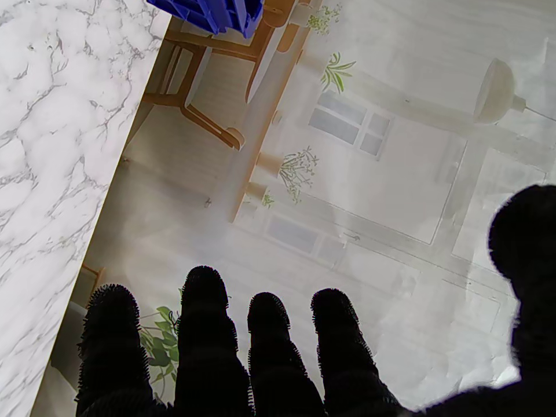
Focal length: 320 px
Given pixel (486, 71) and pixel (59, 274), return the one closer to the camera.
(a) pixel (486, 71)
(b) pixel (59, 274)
(b)
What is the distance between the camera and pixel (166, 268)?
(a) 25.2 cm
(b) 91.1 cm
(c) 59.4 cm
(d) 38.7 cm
(c)
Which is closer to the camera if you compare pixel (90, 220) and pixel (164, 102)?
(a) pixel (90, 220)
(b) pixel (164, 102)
(a)
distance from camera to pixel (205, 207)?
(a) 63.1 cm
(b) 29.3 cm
(a)
